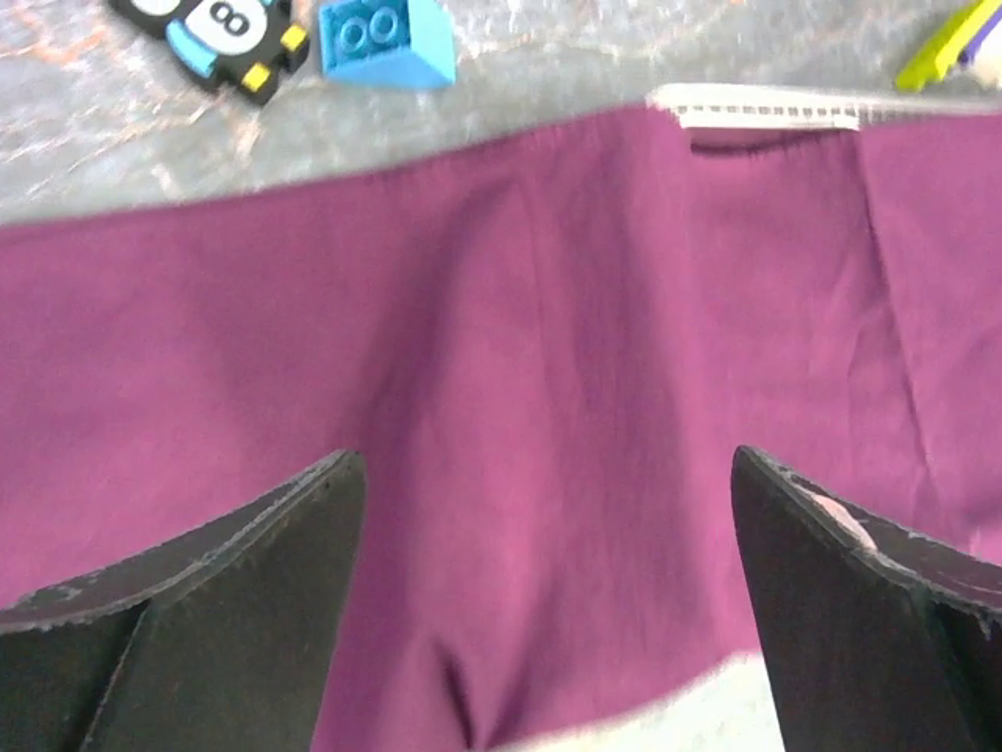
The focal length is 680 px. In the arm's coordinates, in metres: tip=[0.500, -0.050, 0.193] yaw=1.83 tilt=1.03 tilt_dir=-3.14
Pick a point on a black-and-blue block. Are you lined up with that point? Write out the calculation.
Black-and-blue block: pixel (216, 35)
Where the gripper would land if it went straight down: (412, 454)
Offset right in the picture ≈ -0.082 m
Offset up in the picture ≈ 0.172 m
Picture right, in the arm's axes = (cos(yaw), sin(yaw)) = (cos(1.83), sin(1.83)) = (-0.256, 0.967)
Picture up, in the arm's axes = (-sin(yaw), cos(yaw)) = (-0.967, -0.256)
Move = offset right · picture right + offset up · picture up = -0.082 · (-0.256, 0.967) + 0.172 · (-0.967, -0.256) = (-0.145, -0.123) m
New position = tip + move = (0.500, -0.050) + (-0.145, -0.123) = (0.355, -0.173) m
Length of the move = √((-0.145)² + (-0.123)²) = 0.190 m
Lined up (within 0.02 m)? 0.190 ≥ 0.02, so no
